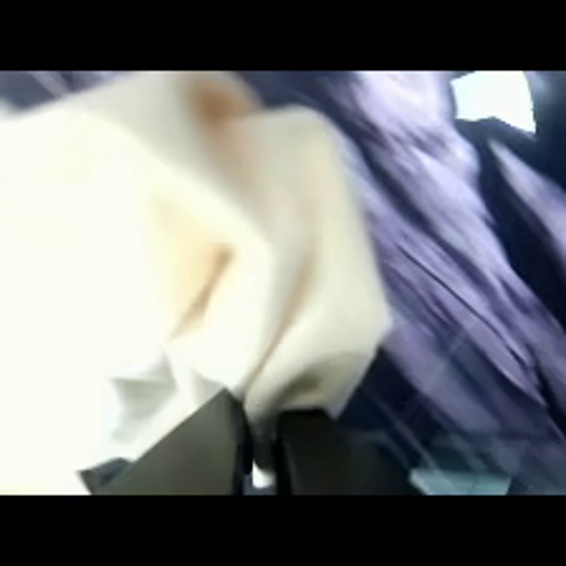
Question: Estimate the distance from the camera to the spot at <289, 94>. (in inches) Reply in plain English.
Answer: Estimated at 6.5 in.

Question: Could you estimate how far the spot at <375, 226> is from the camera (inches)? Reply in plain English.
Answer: It's roughly 6.9 in from the lens.

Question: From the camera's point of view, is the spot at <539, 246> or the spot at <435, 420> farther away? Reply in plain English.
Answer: The spot at <435, 420>, it's more distant.

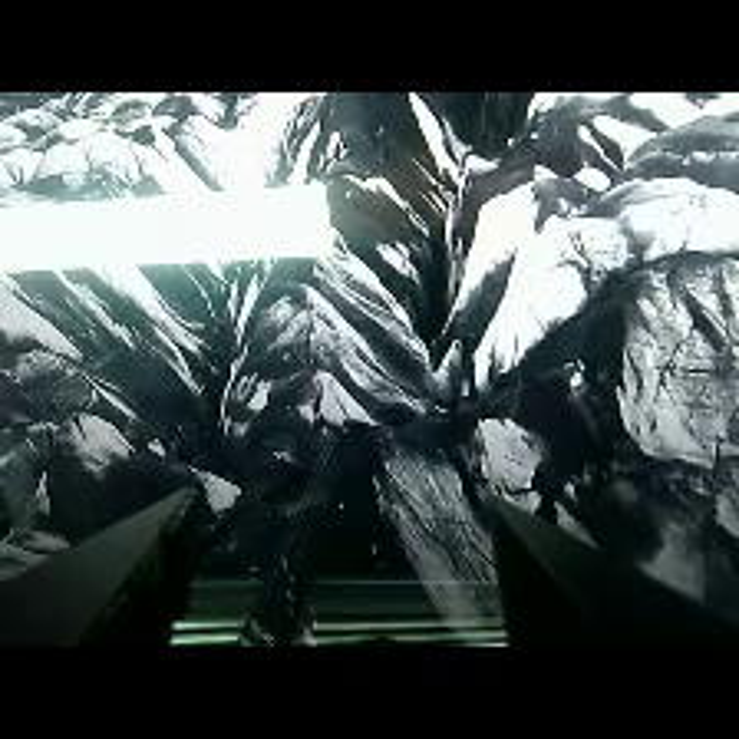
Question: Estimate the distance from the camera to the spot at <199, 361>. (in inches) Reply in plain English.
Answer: Estimated at 12.7 in.

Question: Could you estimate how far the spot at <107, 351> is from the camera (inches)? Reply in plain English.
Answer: It's roughly 13.0 in from the lens.

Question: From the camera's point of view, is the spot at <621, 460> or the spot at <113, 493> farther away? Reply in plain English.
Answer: The spot at <113, 493>, it's more distant.

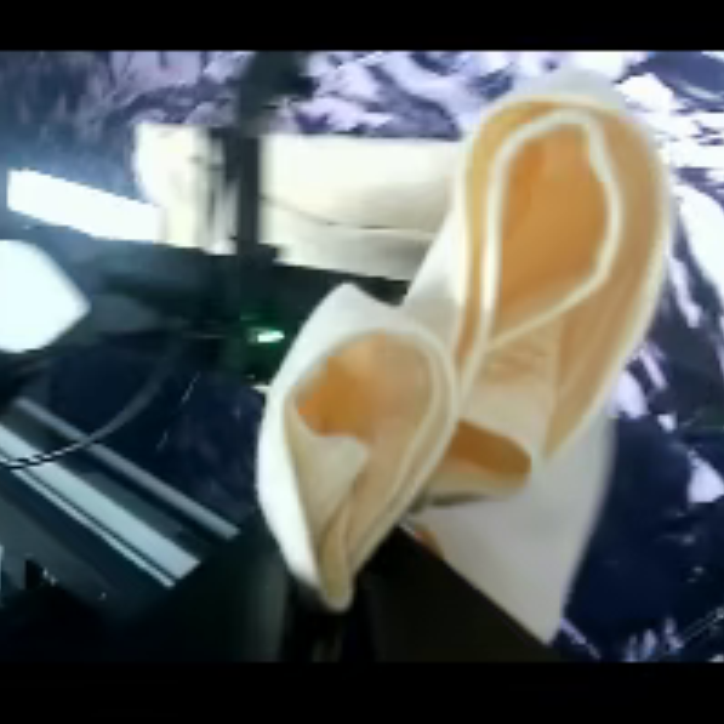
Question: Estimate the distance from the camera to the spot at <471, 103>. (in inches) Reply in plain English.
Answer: Estimated at 18.5 in.

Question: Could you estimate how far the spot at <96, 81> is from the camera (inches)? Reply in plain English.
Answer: It's roughly 27.5 in from the lens.

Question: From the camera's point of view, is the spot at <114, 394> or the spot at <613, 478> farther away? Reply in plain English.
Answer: The spot at <114, 394>, it's more distant.

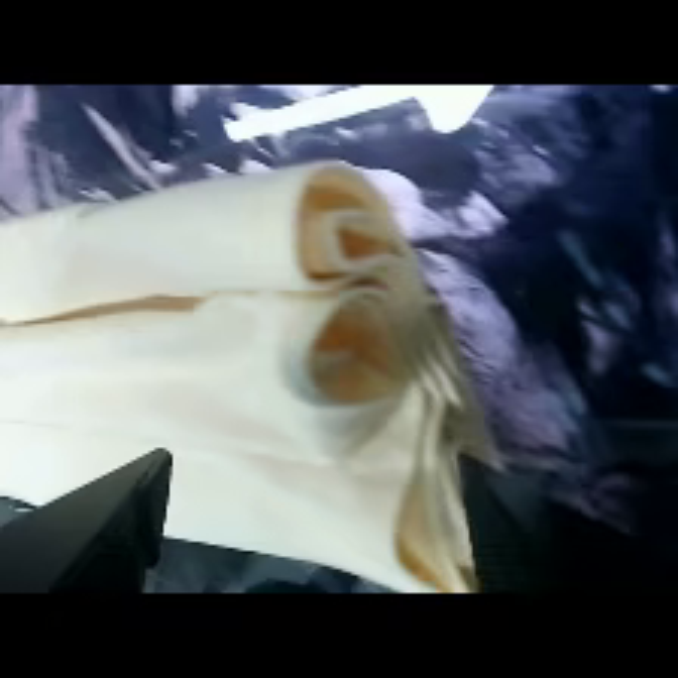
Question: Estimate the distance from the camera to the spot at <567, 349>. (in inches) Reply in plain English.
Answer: Estimated at 7.2 in.

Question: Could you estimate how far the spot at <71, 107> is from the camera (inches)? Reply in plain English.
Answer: It's roughly 9.2 in from the lens.

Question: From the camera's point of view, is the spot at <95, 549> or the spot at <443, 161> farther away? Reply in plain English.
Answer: The spot at <443, 161>, it's more distant.

